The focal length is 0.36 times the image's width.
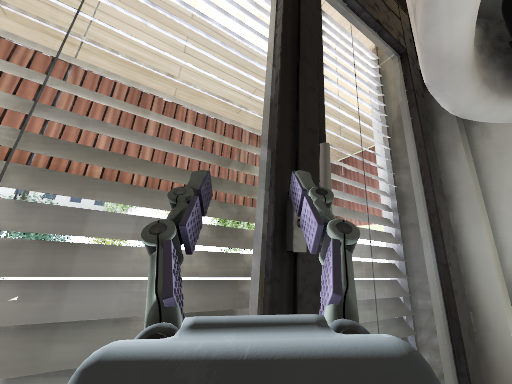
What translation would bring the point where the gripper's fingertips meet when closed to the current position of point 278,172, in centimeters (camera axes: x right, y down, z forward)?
(4.2, -3.5, 20.0)

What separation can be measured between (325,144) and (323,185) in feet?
0.210

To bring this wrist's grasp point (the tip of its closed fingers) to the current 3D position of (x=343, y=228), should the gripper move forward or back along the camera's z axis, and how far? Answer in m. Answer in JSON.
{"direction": "back", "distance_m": 0.046}

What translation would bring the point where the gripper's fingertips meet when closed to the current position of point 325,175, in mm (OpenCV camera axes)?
(101, -25, 140)

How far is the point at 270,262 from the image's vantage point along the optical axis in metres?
0.299

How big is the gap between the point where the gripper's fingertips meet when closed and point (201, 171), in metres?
0.039

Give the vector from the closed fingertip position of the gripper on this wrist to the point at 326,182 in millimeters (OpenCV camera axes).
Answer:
(102, -15, 137)

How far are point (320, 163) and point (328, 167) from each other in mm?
13

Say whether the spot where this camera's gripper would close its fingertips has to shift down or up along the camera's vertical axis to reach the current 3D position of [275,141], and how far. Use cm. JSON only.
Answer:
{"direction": "up", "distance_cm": 9.3}

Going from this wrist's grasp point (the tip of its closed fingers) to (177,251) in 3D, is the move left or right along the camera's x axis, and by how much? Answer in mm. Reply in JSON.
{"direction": "left", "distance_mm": 35}

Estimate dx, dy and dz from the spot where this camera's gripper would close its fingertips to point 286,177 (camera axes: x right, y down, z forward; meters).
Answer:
(0.056, -0.027, 0.206)

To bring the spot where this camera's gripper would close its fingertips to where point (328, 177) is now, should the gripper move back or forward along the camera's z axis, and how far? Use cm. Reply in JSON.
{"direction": "forward", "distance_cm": 14.0}

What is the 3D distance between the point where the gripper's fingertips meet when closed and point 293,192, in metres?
0.031

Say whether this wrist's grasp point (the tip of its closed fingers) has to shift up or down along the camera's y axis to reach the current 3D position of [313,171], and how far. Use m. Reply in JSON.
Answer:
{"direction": "up", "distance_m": 0.039}

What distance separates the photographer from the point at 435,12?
1.202 feet

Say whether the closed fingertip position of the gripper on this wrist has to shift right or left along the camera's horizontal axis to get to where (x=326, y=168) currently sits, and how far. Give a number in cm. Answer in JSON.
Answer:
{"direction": "right", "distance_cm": 10.4}

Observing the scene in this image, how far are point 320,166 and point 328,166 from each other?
1.1 cm

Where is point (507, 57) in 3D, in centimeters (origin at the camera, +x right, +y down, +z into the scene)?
(68.8, -36.8, 54.2)

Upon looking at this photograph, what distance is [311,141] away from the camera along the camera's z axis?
1.245 feet

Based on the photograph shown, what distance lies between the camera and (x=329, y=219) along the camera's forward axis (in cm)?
10.3
